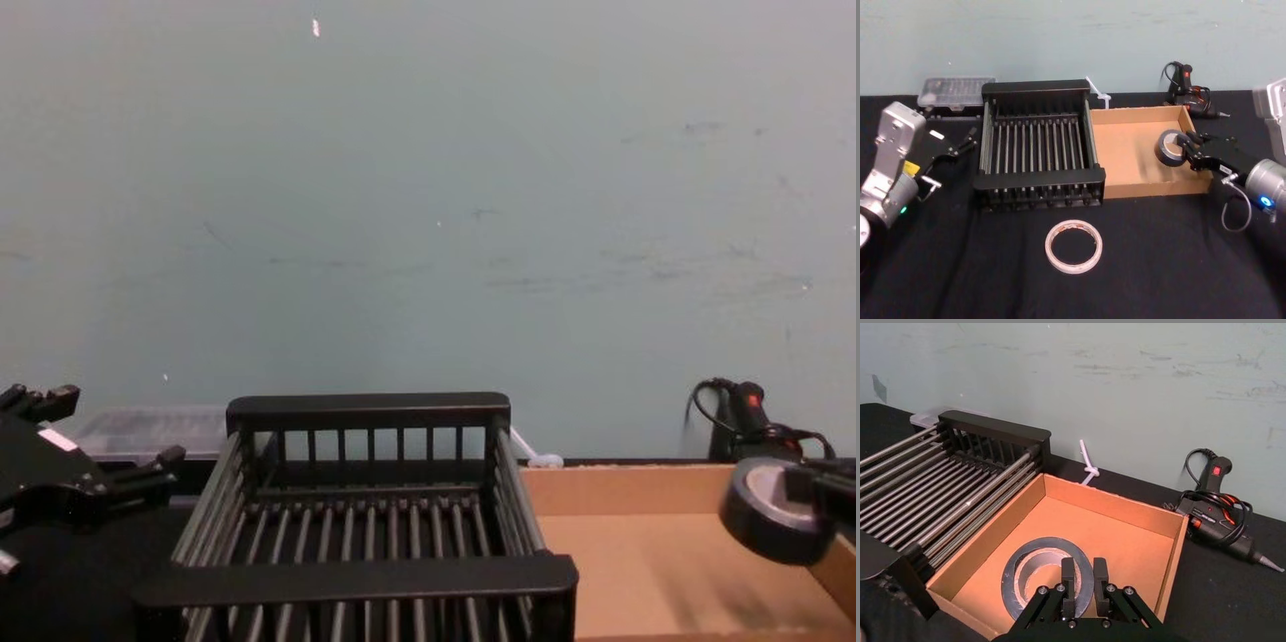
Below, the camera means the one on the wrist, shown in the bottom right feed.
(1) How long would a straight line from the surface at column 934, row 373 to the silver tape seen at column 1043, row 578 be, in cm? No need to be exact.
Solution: 52
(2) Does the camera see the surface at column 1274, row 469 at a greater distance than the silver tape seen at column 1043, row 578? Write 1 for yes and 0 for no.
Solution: 1
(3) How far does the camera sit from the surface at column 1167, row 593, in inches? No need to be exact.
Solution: 9
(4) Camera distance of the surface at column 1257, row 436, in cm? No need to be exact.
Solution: 31
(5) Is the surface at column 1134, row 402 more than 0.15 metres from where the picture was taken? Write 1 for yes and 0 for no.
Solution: 1
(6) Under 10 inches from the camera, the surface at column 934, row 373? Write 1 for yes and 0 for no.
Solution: 0
